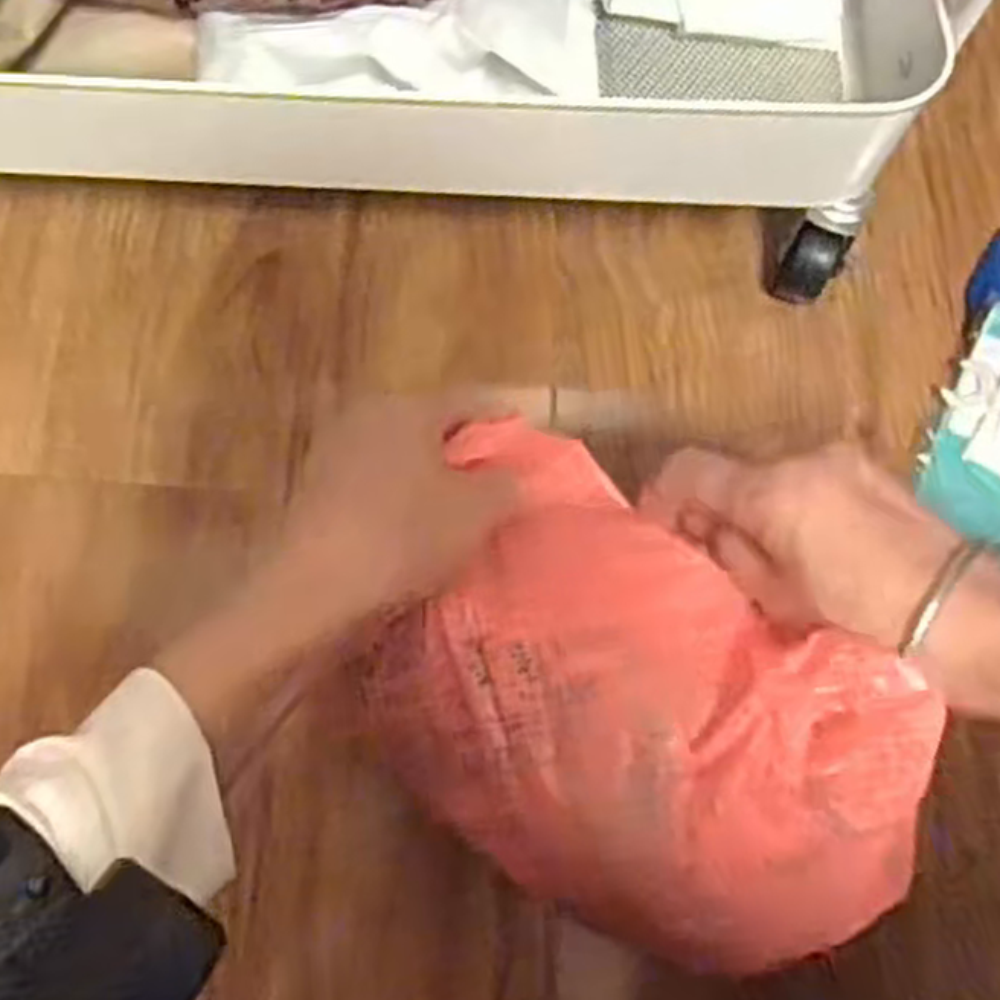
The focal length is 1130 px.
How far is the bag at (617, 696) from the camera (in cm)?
35.4
